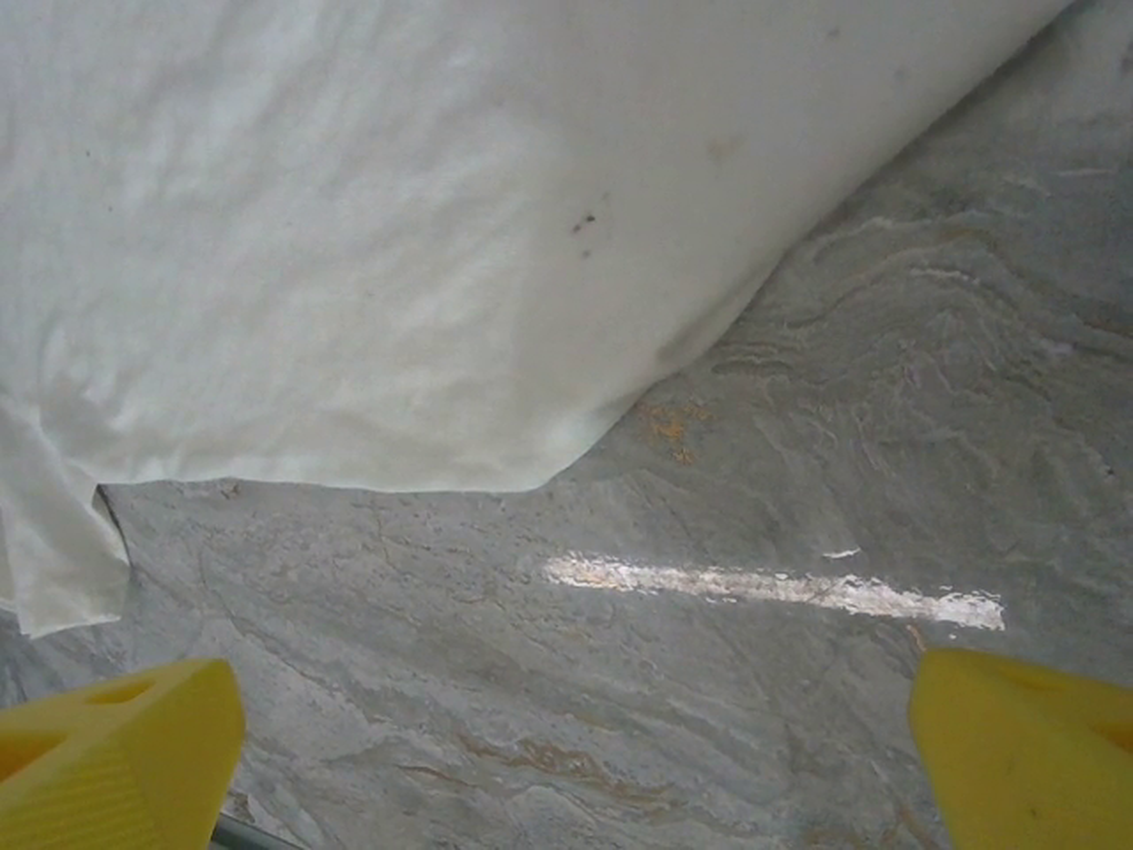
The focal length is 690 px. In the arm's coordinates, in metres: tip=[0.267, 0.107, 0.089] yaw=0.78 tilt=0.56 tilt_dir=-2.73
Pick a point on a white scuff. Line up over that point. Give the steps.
White scuff: at (852, 594)
Spot straight below the gripper: (745, 505)
Gap right in the image: about 0.024 m
Gap up in the image: about -0.017 m
Image right, in the arm's axes = (cos(yaw), sin(yaw)) = (cos(0.78), sin(0.78)) = (0.711, 0.703)
Image up, in the arm's axes = (-sin(yaw), cos(yaw)) = (-0.703, 0.711)
Move = gap right * image right + gap up * image up = 0.024 * (0.711, 0.703) + (-0.017) * (-0.703, 0.711) = (0.029, 0.005) m
Target = tip + move = (0.267, 0.107) + (0.029, 0.005) = (0.296, 0.112) m
Length of the move = sqrt(0.029^2 + 0.005^2) = 0.029 m
Lined up to begin with (within 0.02 m)? 0.029 >= 0.02, so no
